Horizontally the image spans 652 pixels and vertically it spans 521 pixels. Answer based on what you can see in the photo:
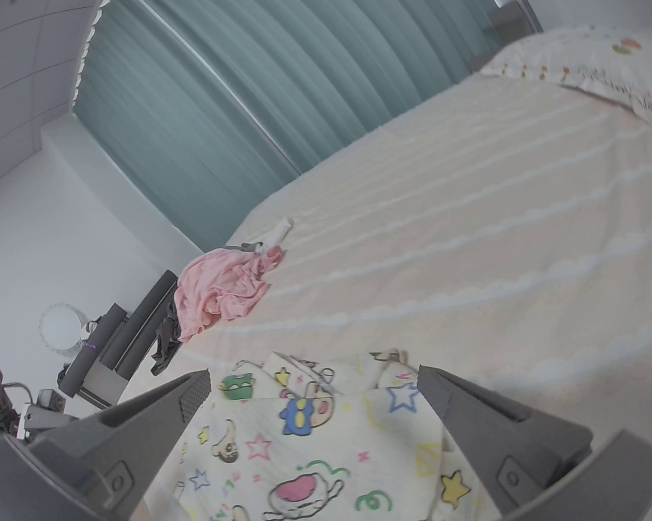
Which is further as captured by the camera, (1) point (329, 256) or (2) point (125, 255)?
(2) point (125, 255)

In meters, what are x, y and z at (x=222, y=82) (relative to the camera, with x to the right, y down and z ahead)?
(-0.675, -1.210, 1.152)

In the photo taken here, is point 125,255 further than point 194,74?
Yes

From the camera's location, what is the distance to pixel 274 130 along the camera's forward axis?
1.356 metres

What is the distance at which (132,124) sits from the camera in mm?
1412

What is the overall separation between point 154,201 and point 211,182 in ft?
3.125

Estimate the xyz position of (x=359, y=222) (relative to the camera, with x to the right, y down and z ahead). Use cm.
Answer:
(6.2, -6.9, 40.4)

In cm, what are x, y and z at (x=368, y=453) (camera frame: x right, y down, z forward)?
(2.9, 12.2, 11.2)

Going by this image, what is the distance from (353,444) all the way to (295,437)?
2.07 inches

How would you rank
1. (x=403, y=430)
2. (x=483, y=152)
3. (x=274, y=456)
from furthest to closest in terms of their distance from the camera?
1. (x=483, y=152)
2. (x=274, y=456)
3. (x=403, y=430)

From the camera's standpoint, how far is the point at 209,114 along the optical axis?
4.310 ft

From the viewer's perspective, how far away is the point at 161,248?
204.9cm

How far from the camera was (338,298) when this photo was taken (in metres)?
0.290

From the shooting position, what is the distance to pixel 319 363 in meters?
0.230

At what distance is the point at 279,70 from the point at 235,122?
0.483 m

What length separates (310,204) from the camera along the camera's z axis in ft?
2.285

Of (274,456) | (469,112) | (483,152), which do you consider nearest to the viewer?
(274,456)

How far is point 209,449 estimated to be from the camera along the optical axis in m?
0.170

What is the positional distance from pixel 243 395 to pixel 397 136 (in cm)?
80.8

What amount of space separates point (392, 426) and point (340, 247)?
0.964 feet

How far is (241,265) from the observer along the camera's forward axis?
1.713 feet

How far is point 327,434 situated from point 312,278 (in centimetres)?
25.3
